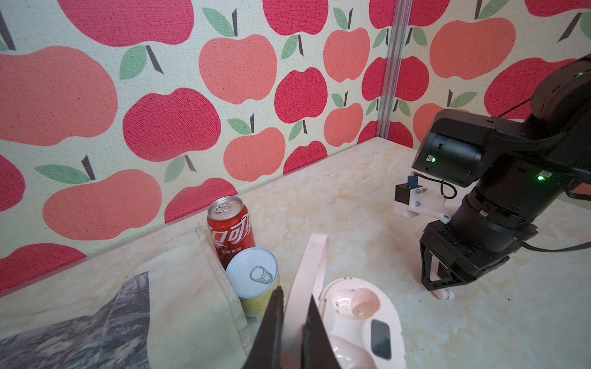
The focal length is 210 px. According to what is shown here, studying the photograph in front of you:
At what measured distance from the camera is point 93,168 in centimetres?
39.1

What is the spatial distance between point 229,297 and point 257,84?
440 millimetres

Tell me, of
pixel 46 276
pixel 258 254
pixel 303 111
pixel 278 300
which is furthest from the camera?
pixel 303 111

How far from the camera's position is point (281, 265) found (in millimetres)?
365

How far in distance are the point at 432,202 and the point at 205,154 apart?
1.518 ft

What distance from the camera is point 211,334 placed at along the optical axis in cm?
22.5

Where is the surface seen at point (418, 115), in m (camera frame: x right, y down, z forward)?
(0.438, -0.212, 0.715)

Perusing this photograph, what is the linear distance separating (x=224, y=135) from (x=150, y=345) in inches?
15.69

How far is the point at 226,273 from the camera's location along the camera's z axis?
0.290 meters

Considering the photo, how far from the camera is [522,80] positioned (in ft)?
1.607

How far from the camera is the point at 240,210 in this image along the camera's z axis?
12.43 inches

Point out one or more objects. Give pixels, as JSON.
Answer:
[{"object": "pink charging case", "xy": [388, 307]}]

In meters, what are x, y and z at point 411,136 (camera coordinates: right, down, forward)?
(0.441, -0.154, 0.761)

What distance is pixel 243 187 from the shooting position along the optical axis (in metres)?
0.588

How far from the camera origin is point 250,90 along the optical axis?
1.661ft

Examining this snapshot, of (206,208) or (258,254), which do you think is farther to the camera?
(206,208)

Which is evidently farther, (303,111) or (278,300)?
(303,111)

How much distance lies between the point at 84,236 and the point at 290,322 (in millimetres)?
548
